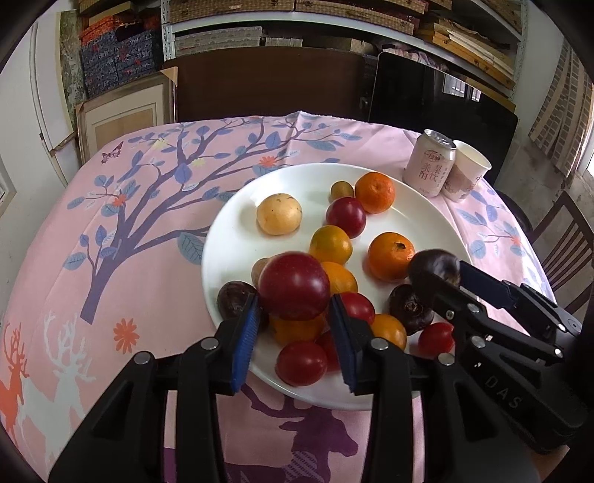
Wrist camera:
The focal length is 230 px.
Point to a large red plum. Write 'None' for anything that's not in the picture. (293,286)
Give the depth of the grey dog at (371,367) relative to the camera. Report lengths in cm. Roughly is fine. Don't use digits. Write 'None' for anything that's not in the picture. None
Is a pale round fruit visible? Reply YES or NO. YES
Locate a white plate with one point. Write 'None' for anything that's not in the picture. (237,207)
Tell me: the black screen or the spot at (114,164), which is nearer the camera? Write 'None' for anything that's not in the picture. The spot at (114,164)
